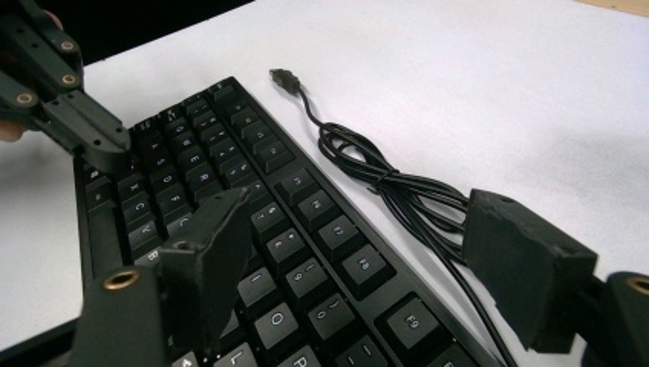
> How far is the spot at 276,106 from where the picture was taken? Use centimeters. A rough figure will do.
It's about 26 centimeters away.
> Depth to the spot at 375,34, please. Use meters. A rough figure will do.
It's about 0.30 meters away.
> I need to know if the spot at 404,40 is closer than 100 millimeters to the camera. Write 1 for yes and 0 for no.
0
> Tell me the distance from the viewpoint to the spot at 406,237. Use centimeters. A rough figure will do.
16 centimeters, roughly.
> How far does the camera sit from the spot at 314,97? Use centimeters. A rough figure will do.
The camera is 26 centimeters from the spot at 314,97.
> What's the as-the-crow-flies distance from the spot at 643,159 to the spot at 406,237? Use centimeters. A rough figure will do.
~13 centimeters
